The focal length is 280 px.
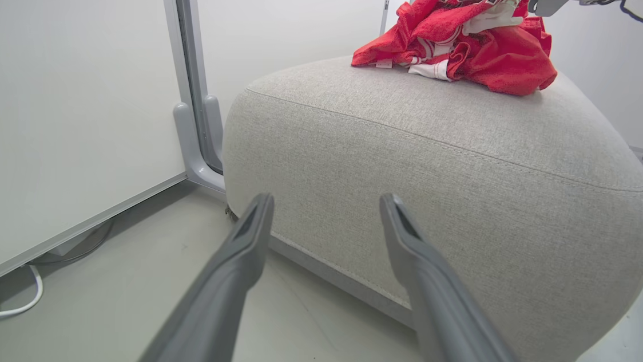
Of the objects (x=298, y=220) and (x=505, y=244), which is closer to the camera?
(x=505, y=244)

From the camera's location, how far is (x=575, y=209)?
225mm

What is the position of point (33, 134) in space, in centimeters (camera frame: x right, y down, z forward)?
(-43.5, -7.0, 42.0)

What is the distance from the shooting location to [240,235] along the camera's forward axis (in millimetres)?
84

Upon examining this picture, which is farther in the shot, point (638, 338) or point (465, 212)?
point (638, 338)

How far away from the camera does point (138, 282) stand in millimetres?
513

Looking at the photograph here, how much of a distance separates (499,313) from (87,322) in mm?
593

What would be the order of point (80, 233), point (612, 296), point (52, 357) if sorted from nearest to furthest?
point (612, 296) < point (52, 357) < point (80, 233)

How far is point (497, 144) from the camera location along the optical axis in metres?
0.263

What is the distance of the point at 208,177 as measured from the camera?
685 millimetres

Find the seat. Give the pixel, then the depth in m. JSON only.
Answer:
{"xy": [427, 173], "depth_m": 0.280}

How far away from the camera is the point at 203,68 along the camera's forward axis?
64.1 centimetres

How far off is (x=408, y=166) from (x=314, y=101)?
0.487ft

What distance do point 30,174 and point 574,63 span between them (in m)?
1.587

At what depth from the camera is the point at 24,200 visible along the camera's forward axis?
17.10 inches

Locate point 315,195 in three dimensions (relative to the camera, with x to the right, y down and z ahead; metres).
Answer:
(-0.007, 0.018, 0.367)

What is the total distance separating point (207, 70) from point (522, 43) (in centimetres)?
61.2

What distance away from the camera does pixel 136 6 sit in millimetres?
483

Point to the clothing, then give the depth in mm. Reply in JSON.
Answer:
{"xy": [473, 47], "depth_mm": 353}
